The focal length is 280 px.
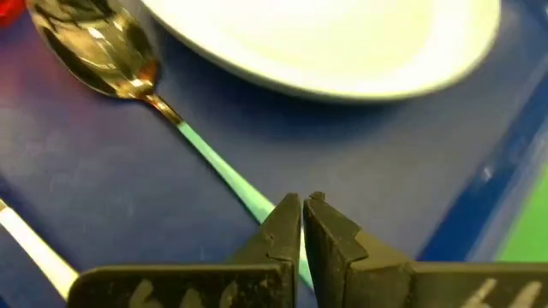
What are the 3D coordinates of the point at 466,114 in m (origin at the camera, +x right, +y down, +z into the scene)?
(0.126, -0.028, 0.182)

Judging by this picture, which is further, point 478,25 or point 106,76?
point 478,25

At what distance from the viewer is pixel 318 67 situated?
16.3cm

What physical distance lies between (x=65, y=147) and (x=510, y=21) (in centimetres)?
32.4

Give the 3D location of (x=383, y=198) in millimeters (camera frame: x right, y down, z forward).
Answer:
(58, 22, 150)

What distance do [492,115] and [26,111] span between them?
0.881 feet

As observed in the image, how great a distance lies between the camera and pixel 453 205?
0.513 feet

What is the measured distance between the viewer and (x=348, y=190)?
0.147 m

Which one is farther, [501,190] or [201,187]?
[501,190]

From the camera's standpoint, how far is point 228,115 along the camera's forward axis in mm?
146

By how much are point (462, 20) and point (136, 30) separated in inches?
7.79

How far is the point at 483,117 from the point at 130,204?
21.7 centimetres

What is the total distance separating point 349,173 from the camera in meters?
0.150

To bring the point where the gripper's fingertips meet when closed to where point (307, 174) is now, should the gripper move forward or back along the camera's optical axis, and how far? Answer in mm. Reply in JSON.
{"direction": "forward", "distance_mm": 35}

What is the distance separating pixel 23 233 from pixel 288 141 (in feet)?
0.389

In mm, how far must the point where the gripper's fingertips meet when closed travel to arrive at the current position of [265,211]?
27

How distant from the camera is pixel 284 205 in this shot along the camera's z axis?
0.091m

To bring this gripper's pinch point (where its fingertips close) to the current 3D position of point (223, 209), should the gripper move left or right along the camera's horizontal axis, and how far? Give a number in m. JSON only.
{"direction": "left", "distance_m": 0.034}

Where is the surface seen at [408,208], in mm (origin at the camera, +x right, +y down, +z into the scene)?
(72, 28, 151)

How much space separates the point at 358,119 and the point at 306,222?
9.3 cm

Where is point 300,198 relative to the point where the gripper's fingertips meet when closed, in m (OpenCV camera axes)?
(0.002, 0.002, 0.028)

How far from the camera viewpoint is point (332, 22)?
17.9 cm

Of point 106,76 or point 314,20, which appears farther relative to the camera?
point 314,20

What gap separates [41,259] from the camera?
0.346 feet

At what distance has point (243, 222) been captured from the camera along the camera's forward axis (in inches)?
5.06
